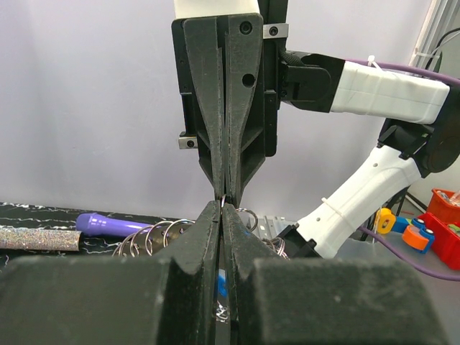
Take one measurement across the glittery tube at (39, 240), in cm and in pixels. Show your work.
Actual span ≈ 3.9 cm
Edge pixels: (39, 249), (40, 229)
Apparent span = √((40 − 39)² + (249 − 229)²) = 20 px
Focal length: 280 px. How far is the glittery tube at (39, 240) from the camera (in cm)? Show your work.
Distance from the camera = focal length × actual span / apparent span = 280 × 3.9 / 20 = 54.6 cm
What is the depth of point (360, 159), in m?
0.691
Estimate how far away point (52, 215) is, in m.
0.659
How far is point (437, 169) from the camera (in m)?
0.403
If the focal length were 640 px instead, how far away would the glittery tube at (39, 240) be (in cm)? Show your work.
Distance from the camera = focal length × actual span / apparent span = 640 × 3.9 / 20 = 124.8 cm
